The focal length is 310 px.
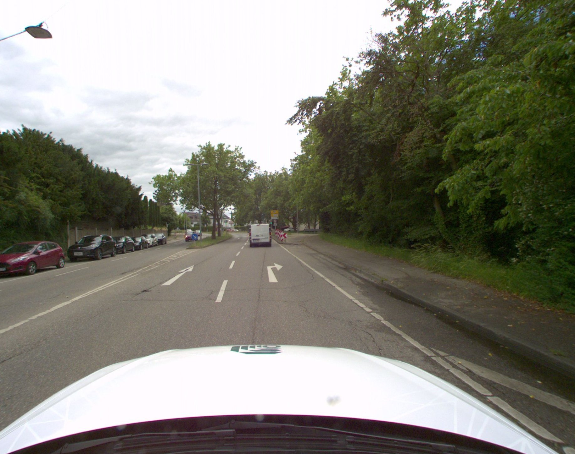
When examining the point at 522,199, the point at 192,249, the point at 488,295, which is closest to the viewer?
the point at 522,199

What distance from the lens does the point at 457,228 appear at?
11.5 metres

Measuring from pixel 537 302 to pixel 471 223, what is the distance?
15.8 feet

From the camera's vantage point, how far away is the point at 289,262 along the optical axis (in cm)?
1386

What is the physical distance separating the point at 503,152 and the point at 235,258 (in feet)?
39.6

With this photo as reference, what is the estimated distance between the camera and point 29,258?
1209 cm

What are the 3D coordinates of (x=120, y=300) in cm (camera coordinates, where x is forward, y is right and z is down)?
(648, -381, 166)

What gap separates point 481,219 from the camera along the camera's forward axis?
10.5 m

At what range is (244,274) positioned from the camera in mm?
10397

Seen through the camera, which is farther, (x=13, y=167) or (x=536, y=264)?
(x=13, y=167)

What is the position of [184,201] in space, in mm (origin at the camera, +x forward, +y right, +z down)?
(35714, -12689, -3007)

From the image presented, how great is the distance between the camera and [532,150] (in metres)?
5.59

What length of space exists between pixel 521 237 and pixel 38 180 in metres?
24.0

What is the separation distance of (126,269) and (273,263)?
20.9ft

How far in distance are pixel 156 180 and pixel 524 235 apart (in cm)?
3859

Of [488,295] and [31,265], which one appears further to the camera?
[31,265]

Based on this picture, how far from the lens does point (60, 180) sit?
64.6 feet

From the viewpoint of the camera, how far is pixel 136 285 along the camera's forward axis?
8428mm

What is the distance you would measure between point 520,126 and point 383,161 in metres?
8.77

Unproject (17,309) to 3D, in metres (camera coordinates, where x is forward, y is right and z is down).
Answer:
(5.80, -5.75, 1.74)

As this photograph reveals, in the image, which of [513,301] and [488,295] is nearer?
[513,301]

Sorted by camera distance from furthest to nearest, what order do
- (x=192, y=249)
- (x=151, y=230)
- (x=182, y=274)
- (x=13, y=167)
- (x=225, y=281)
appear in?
(x=151, y=230), (x=192, y=249), (x=13, y=167), (x=182, y=274), (x=225, y=281)

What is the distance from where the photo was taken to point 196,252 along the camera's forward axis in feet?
69.8
